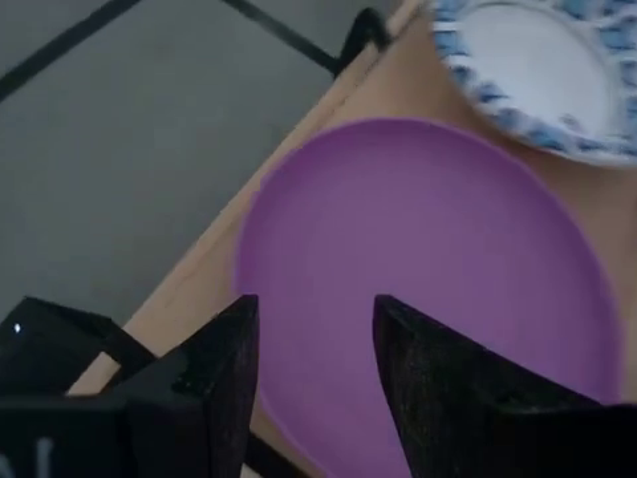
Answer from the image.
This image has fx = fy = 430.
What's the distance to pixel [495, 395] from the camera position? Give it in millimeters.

roughly 62 millimetres

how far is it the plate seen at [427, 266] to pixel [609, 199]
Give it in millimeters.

roughly 147 millimetres

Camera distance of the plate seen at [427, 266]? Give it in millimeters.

roughly 241 millimetres

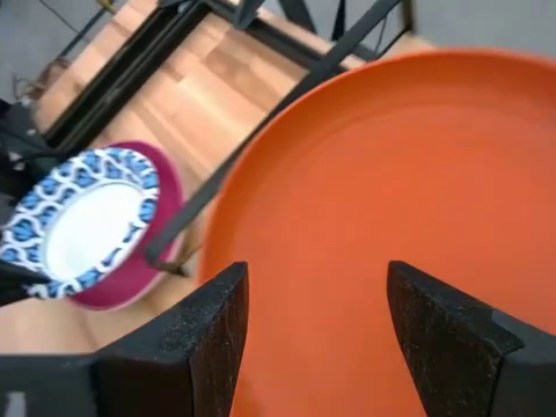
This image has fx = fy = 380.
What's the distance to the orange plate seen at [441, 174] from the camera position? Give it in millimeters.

roughly 178 millimetres

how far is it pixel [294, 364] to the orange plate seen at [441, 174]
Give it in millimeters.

roughly 113 millimetres

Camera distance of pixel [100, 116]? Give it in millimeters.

roughly 529 millimetres

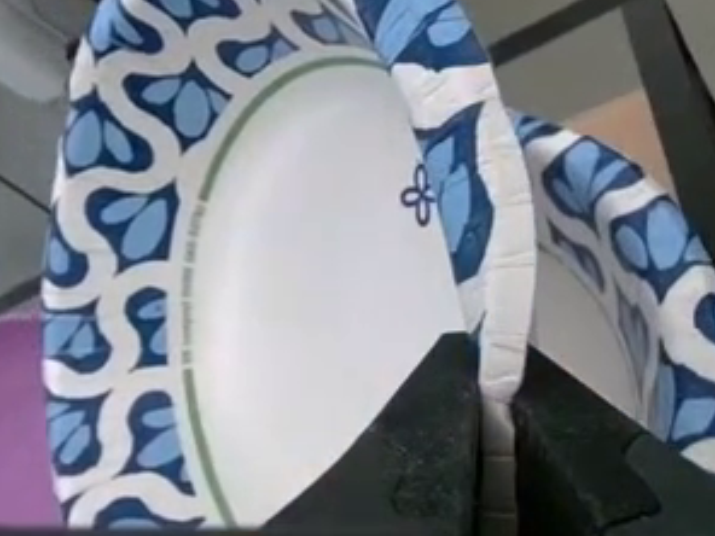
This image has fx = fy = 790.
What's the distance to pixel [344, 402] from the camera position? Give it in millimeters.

roughly 168 millimetres

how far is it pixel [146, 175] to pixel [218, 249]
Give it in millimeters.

roughly 25 millimetres

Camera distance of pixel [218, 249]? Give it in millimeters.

roughly 194 millimetres

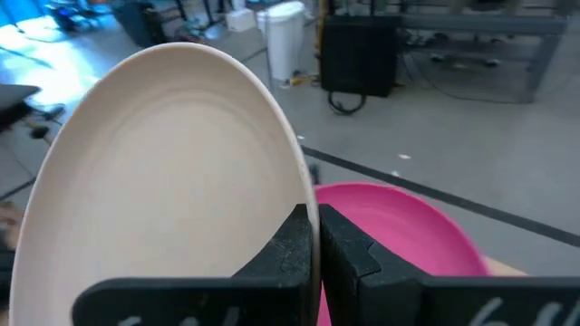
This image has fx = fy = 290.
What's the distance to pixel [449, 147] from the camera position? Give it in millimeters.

roughly 1833 millimetres

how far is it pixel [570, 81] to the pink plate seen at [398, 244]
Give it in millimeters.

roughly 2885 millimetres

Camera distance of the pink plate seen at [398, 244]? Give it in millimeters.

roughly 258 millimetres

